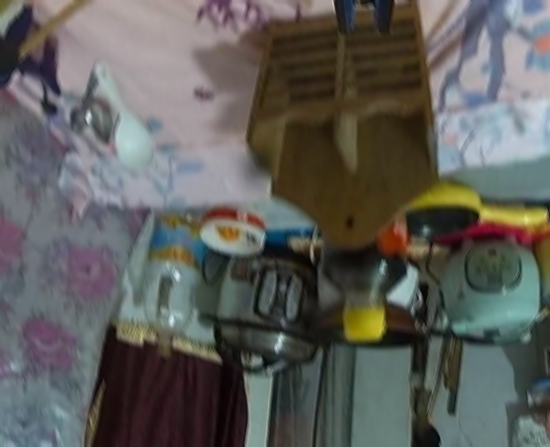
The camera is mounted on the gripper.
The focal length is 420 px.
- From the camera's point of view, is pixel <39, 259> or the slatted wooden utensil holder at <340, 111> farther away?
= pixel <39, 259>
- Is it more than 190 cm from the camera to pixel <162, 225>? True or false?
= False
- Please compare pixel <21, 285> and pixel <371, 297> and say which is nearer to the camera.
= pixel <371, 297>
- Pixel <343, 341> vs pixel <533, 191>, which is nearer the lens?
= pixel <533, 191>
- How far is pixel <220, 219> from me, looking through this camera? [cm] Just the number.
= 72.7
